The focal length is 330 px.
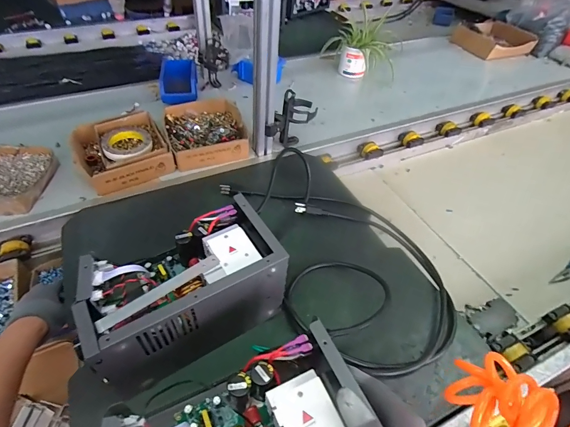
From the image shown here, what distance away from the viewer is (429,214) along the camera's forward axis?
839 mm

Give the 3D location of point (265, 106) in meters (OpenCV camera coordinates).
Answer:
(-0.044, -0.239, 0.735)

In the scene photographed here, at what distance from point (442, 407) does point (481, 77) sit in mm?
1115

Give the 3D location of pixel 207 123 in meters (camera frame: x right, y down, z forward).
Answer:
(-0.208, -0.239, 0.866)

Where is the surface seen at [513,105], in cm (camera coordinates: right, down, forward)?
(74.7, -35.6, 113.8)

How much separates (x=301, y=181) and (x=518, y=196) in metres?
0.58

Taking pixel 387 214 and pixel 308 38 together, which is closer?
pixel 387 214

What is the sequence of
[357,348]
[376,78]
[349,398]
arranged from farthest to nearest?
[376,78] > [357,348] > [349,398]

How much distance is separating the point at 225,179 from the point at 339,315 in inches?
16.60

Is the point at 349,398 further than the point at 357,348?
No

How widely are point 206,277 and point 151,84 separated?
861 millimetres

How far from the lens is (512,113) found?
3.704 feet

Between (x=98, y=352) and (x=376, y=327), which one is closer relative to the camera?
(x=98, y=352)

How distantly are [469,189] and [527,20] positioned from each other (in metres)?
0.97

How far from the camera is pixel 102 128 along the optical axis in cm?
76.2

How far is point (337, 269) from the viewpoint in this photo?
59.8 cm

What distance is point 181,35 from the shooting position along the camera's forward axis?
1.52 metres

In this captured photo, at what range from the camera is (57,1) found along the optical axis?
1334mm

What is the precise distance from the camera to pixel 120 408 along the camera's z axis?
0.31 metres

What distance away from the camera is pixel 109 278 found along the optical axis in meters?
0.40

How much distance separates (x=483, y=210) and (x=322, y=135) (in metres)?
0.45

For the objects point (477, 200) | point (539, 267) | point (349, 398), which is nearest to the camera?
point (349, 398)

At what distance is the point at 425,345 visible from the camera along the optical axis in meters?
0.53
